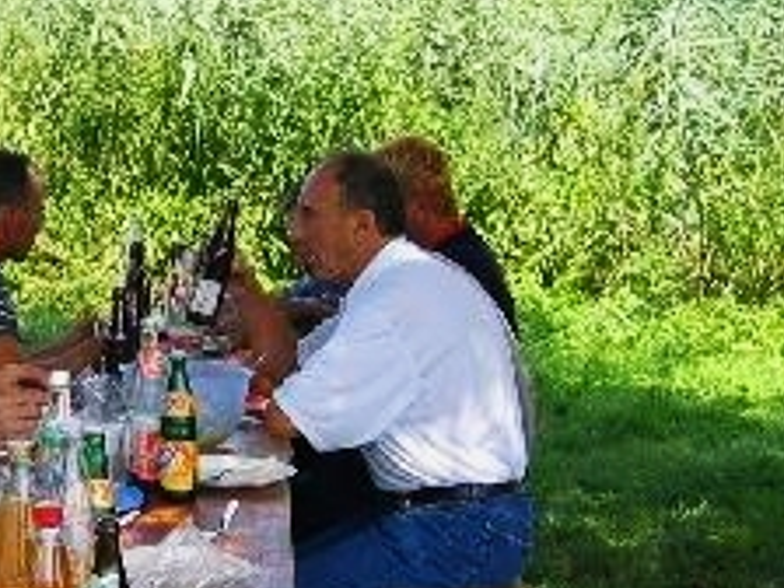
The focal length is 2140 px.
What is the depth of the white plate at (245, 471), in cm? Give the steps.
Edge pixels: (197, 471), (294, 471)
Real size ≈ 20.9 cm
Size in the image = 294 − 197 = 97 px
Distance = focal length × real size / size in the image = 2140 × 20.9 / 97 = 461.1 cm
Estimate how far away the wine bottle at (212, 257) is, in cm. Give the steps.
Edge pixels: (236, 201), (197, 326)
Real size ≈ 38.7 cm
Size in the image = √((236 − 197)² + (326 − 201)²) = 131 px
Distance = focal length × real size / size in the image = 2140 × 38.7 / 131 = 632.2 cm
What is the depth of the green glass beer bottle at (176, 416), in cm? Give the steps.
Edge pixels: (179, 351), (177, 499)
Real size ≈ 30.6 cm
Size in the image = √((179 − 177)² + (499 − 351)²) = 148 px
Distance = focal length × real size / size in the image = 2140 × 30.6 / 148 = 442.5 cm
